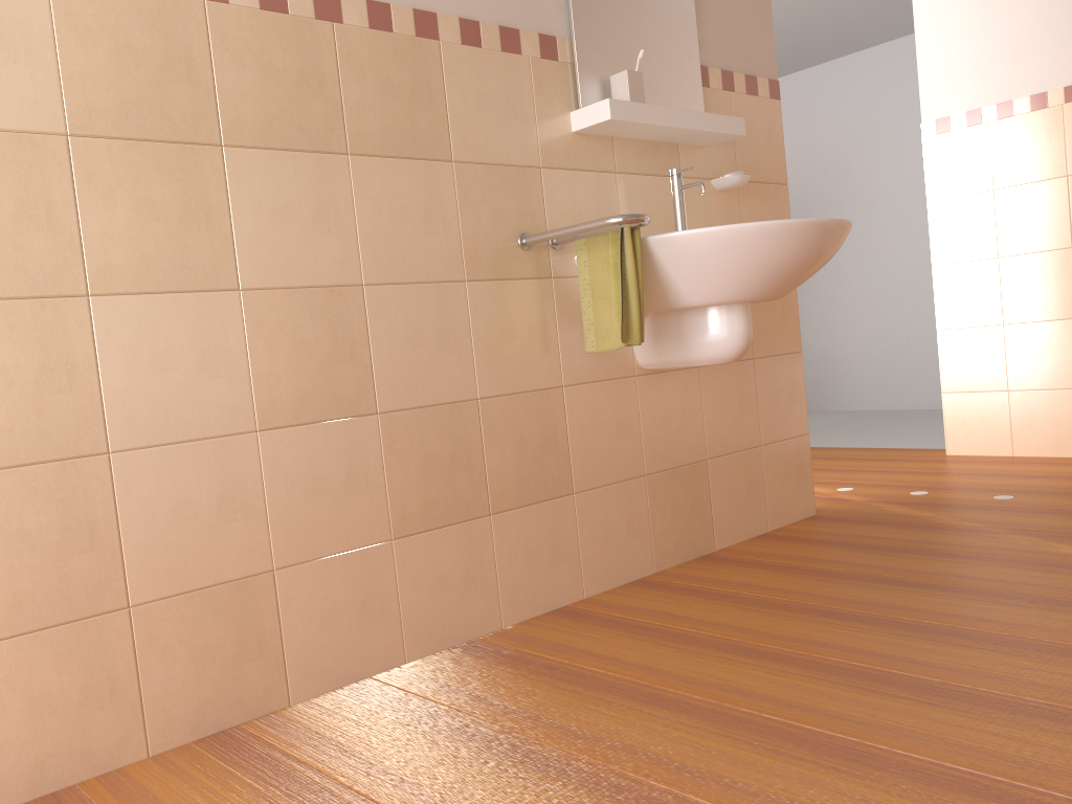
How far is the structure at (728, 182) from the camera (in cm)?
269.8
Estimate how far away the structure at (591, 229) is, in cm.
212.1
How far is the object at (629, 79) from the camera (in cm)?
236.3
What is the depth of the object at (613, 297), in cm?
216.4
